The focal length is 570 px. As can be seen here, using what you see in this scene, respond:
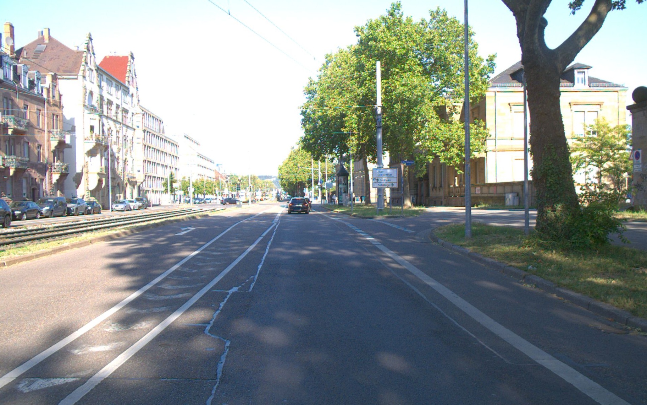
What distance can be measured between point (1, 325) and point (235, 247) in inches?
384

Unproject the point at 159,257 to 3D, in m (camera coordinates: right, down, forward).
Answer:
(-4.01, 1.27, 14.04)

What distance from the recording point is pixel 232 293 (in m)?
9.20

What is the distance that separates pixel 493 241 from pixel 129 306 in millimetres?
10864

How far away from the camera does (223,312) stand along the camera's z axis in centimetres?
767

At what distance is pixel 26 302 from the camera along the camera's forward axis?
803 cm

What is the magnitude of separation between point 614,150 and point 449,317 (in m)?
38.6

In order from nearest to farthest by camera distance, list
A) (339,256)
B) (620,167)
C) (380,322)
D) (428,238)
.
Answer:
1. (380,322)
2. (339,256)
3. (428,238)
4. (620,167)

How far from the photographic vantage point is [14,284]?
9.60 m

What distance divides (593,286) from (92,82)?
75826mm

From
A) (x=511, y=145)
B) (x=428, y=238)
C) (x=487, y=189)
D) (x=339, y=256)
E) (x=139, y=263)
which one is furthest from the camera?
(x=511, y=145)

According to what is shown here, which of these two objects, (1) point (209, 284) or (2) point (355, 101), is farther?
(2) point (355, 101)

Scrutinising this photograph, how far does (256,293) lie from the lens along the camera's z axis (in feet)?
29.4

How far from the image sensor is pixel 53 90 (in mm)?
62469

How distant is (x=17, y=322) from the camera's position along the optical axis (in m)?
6.93

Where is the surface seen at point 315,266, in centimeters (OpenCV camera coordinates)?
(-18, 132, 1246)

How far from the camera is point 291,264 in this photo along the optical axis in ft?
41.8

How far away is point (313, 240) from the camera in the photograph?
18818 mm

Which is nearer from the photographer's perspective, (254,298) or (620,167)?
(254,298)

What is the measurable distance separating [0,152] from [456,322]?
53.2 meters

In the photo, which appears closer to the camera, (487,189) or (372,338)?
(372,338)

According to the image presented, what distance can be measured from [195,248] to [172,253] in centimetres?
138

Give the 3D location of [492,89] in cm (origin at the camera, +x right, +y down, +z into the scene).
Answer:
(1430, -909, 4845)
